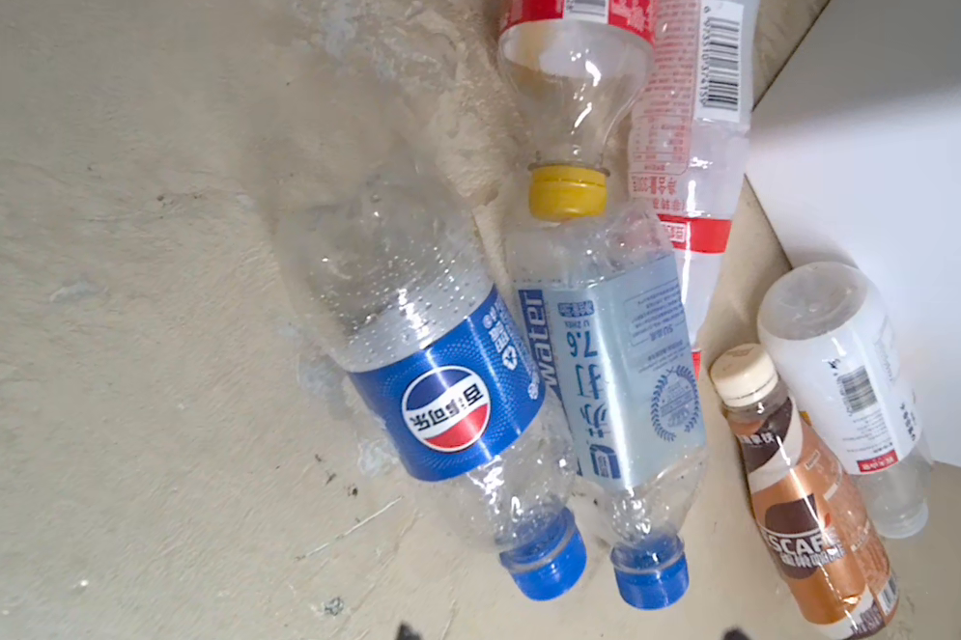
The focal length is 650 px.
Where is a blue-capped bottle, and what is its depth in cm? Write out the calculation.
Location: (384, 267)
Opposite edges: (384, 425), (523, 341)
Apparent size = sqrt((523 - 384)^2 + (425 - 341)^2) = 162 px
Real size: about 4.9 cm
Distance from the camera = focal length * real size / apparent size = 650 * 4.9 / 162 = 19.7 cm
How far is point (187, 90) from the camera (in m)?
0.201
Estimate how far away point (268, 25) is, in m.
0.215
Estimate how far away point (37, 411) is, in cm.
17.9
